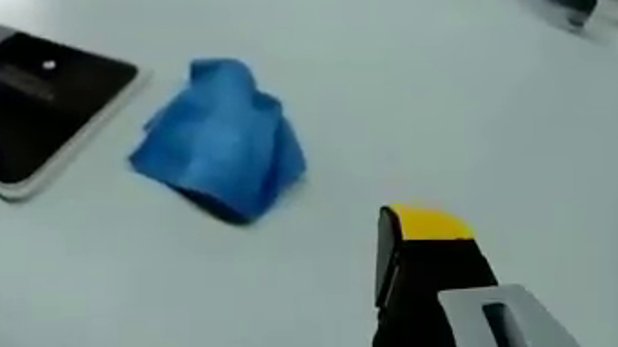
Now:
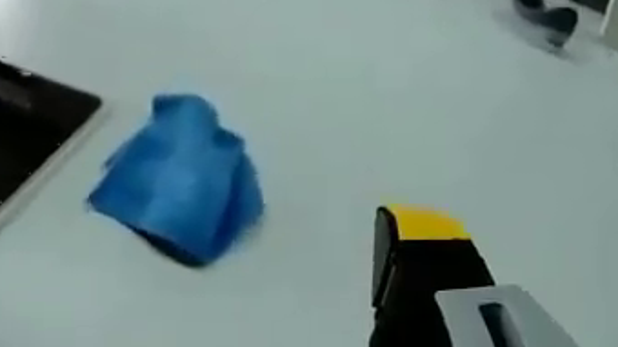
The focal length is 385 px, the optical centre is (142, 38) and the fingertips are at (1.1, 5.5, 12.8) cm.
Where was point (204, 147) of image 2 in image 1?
[245, 108]
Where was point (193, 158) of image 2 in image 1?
[235, 118]
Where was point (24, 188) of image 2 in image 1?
[61, 152]
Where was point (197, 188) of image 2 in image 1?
[240, 146]
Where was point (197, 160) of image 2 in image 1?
[239, 120]
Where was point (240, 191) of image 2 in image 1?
[282, 152]
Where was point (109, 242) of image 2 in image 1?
[148, 203]
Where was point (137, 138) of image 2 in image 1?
[174, 102]
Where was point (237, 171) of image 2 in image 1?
[277, 133]
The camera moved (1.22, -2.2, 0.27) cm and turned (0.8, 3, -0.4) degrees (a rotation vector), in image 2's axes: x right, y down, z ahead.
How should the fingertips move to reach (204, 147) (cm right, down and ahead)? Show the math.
Same point in image 1: (245, 108)
Lens distortion: small
With the camera's turn undone = (245, 108) rotated by (-0.8, -3, 0.4) degrees = (223, 113)
Disparity in y = 113 - 147 = -34 px
Pixels from centre = 113 - 38 = 75 px
Depth = (focal length × move down - pixels from centre × move ahead) / disparity = (385 × (-2.2) - 75 × 0.27) / (-34) = (-847 - 20.25) / (-34) = -867.25 / (-34) = 25.5 cm
Right of the camera ≈ 4.2 cm
Down from the camera ≈ 7.5 cm
From the fingertips = (right, down, depth) - fingertips = (4.2, 7.5, 25.5) - (1.1, 5.5, 12.8) = (3.1, 2.0, 12.7) cm
Would closing now pinch that exact spot? no
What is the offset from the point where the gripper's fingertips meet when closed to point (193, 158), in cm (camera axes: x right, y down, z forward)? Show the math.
Same point in image 1: (235, 118)
Lens distortion: small
With the camera's turn undone = (235, 118) rotated by (-0.8, -3, 0.4) degrees = (214, 123)
Disparity in y = 123 - 158 = -35 px
Pixels from centre = 123 - 38 = 85 px
Depth = (focal length × move down - pixels from centre × move ahead) / disparity = (385 × (-2.2) - 85 × 0.27) / (-35) = (-847 - 22.95) / (-35) = -869.95 / (-35) = 24.9 cm
Right of the camera ≈ 3.4 cm
Down from the camera ≈ 8.2 cm
From the fingertips = (right, down, depth) - fingertips = (3.4, 8.2, 24.9) - (1.1, 5.5, 12.8) = (2.3, 2.7, 12.1) cm
Would closing now pinch that exact spot? no
